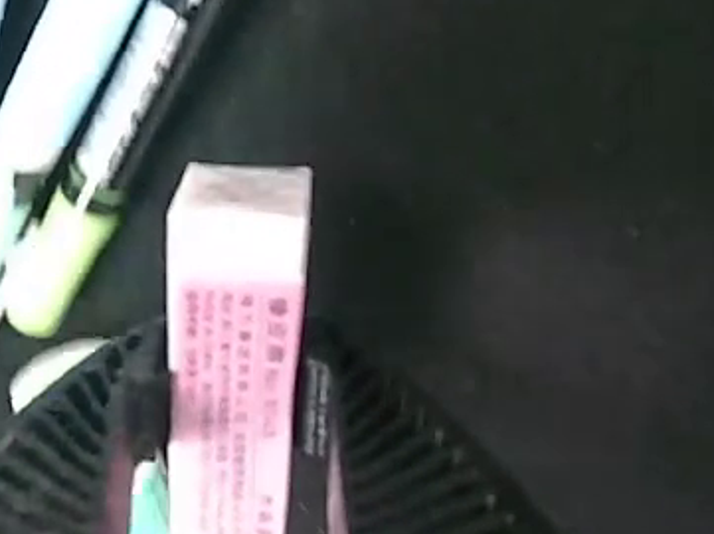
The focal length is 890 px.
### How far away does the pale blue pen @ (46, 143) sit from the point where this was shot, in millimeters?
approximately 135 mm

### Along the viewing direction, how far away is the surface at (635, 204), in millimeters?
approximately 145 mm

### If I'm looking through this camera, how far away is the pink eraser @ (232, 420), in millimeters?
approximately 128 mm

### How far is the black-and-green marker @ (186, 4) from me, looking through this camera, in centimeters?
approximately 12.7 cm

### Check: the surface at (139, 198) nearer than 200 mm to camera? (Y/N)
Y

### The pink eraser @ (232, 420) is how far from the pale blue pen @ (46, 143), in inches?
approximately 2.0 in

